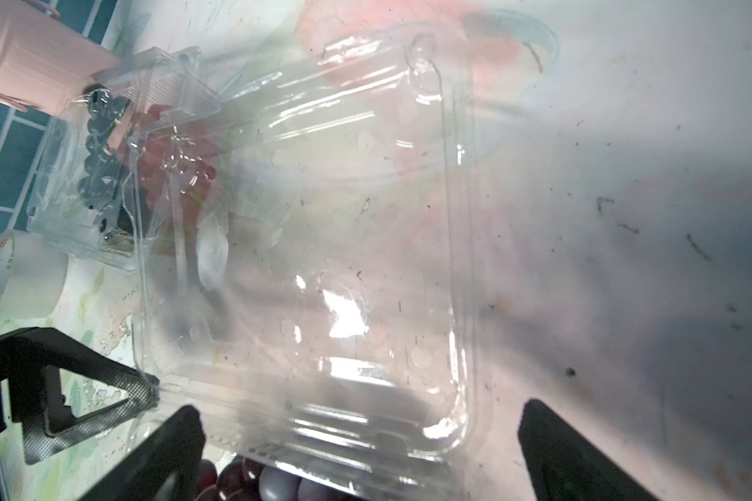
Operator: Where does the container at (304, 323) sit laterally compared with the fingertips?
Robot: From here, 2.8 centimetres to the left.
Operator: Compute the distance along the gripper's forward axis from the finger tips to the container at (304, 323).
Robot: Approximately 8.8 centimetres.
